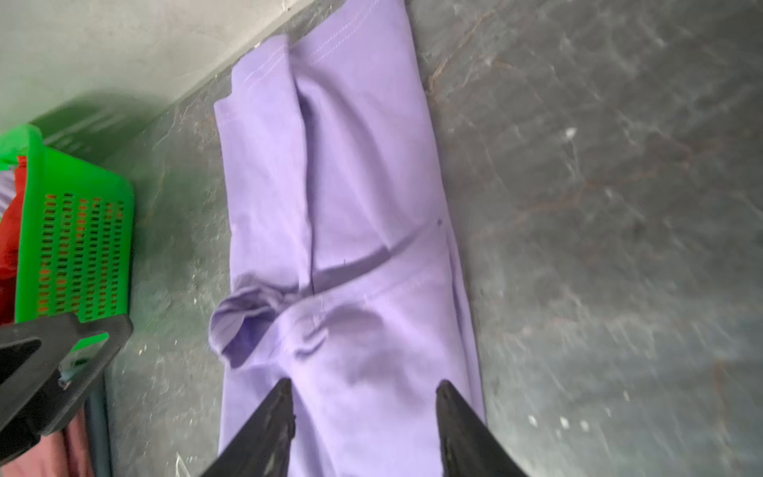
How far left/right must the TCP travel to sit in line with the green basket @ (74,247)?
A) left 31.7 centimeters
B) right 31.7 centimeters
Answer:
A)
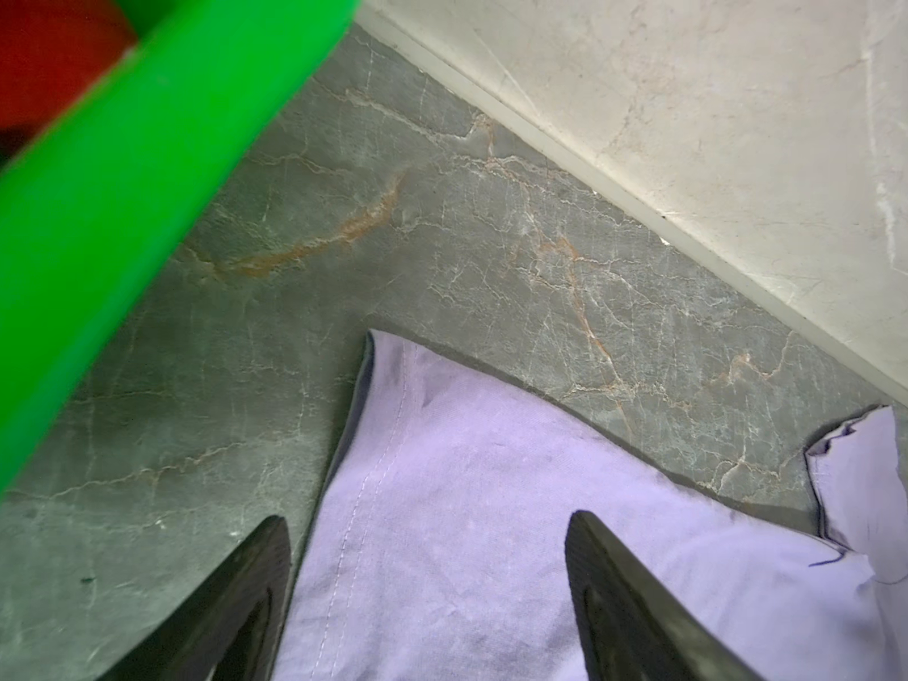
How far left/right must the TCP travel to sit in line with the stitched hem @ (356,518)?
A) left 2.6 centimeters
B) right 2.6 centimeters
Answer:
A)
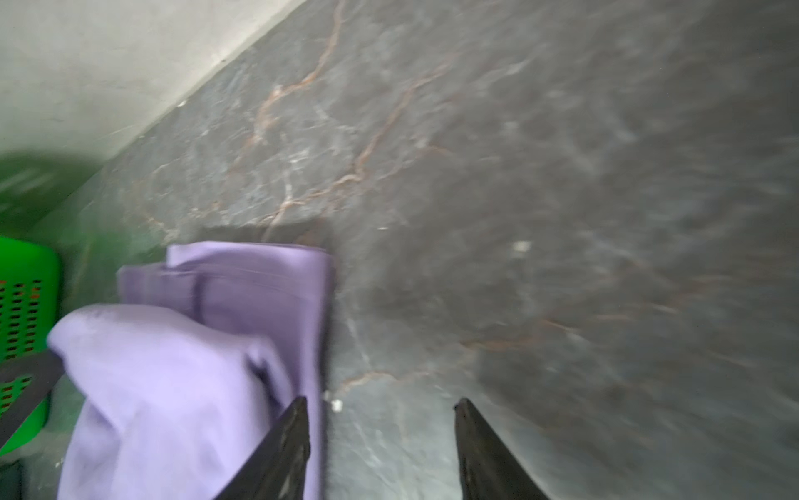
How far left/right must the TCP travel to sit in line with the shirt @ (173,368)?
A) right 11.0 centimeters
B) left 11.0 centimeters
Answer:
B)
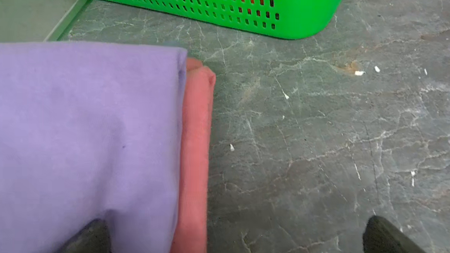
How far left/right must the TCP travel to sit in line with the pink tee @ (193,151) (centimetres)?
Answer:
Left 1.8 centimeters
